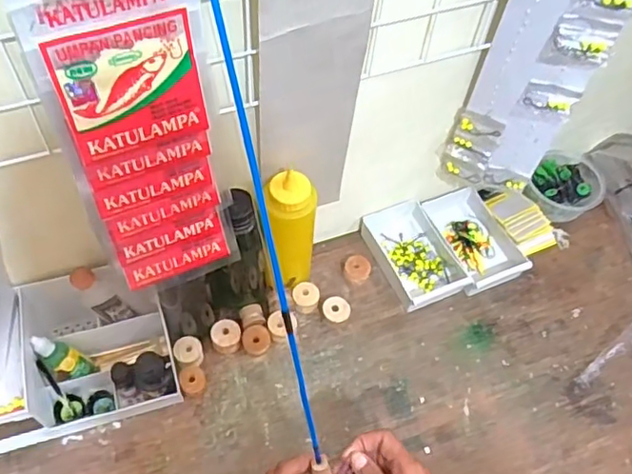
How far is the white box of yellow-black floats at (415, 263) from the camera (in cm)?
75.7
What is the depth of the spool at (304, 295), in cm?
72.5
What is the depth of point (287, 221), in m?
0.644
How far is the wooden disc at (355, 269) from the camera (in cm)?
75.6
